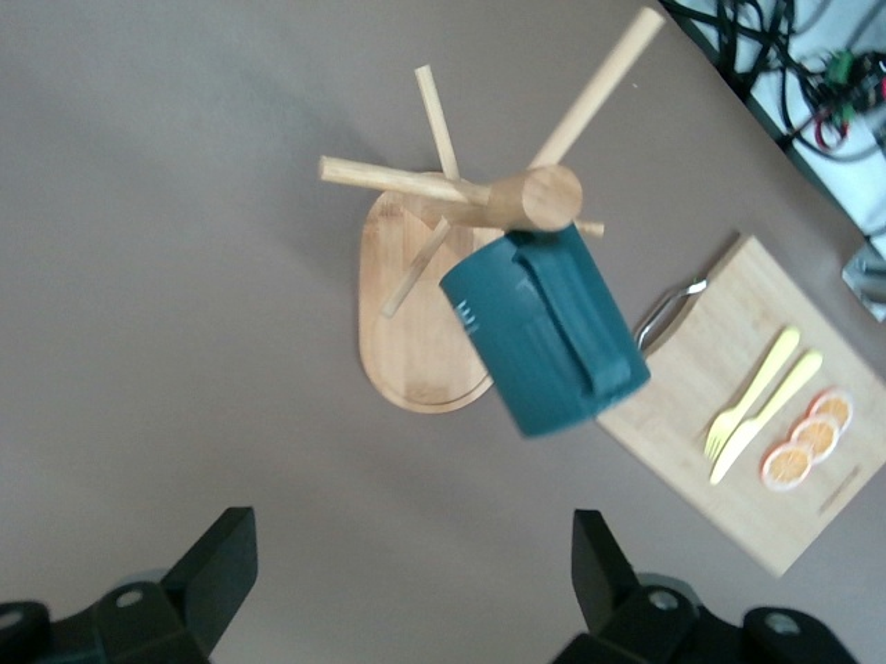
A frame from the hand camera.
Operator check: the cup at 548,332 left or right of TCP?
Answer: right
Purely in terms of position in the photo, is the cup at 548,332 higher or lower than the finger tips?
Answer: higher
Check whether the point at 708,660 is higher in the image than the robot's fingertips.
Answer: no
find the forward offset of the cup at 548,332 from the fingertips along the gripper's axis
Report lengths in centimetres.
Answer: 8.6
